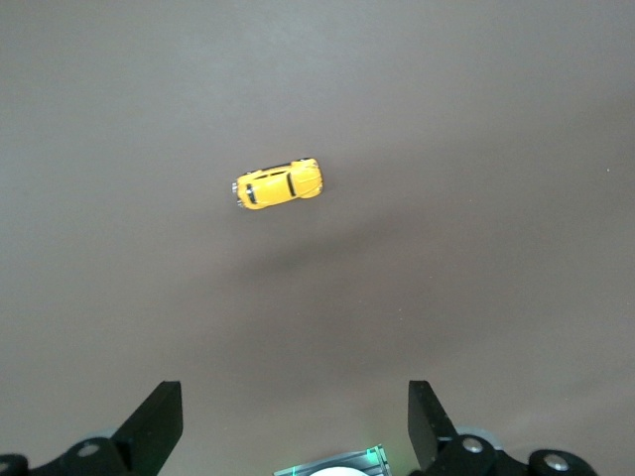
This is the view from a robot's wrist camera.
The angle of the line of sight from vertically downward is 19 deg.
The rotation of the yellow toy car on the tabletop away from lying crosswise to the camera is 14 deg.
